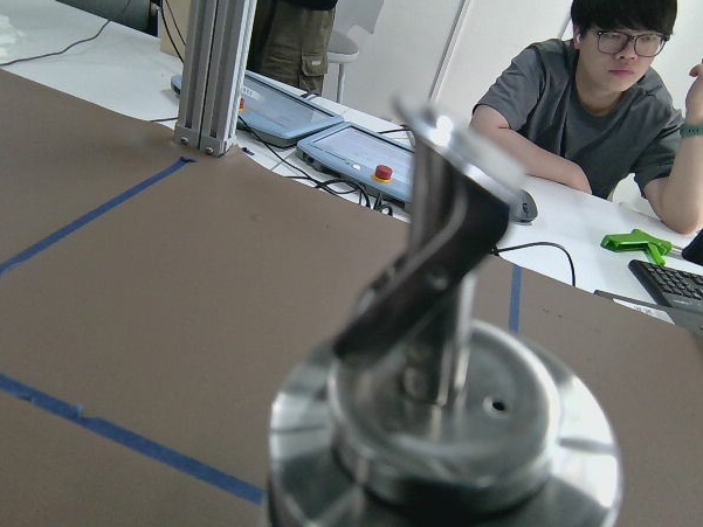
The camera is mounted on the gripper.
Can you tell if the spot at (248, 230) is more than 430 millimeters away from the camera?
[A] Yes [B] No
A
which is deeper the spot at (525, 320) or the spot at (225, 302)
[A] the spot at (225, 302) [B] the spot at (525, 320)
B
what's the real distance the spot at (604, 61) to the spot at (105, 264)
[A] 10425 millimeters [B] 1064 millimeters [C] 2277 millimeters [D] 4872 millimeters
B
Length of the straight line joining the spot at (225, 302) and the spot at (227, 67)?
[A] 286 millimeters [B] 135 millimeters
A
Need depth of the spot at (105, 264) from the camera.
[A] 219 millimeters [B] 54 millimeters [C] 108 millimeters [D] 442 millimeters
D
